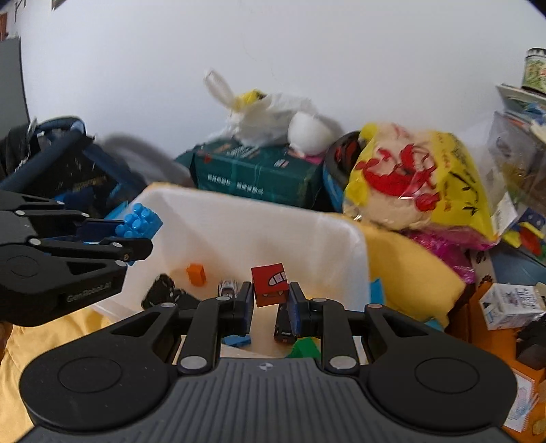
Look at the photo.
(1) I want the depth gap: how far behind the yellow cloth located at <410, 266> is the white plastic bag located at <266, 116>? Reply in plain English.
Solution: How much farther the white plastic bag located at <266, 116> is than the yellow cloth located at <410, 266> from the camera: 6.8 inches.
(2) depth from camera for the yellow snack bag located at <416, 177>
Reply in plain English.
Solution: The camera sees the yellow snack bag located at <416, 177> at a depth of 12.1 inches.
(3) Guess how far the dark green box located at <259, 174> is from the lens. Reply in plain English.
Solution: The distance from the camera to the dark green box located at <259, 174> is 18.8 inches.
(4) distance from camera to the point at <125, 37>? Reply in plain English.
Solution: In camera coordinates, the point at <125, 37> has a depth of 23.0 inches.
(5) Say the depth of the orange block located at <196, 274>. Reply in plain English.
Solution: The camera is separated from the orange block located at <196, 274> by 13.8 inches.
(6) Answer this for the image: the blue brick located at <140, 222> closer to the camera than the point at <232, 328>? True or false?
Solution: false
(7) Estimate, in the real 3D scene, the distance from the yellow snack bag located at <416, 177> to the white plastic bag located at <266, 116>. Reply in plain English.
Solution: Measured in 3D, the distance from the yellow snack bag located at <416, 177> to the white plastic bag located at <266, 116> is 12.5 inches.
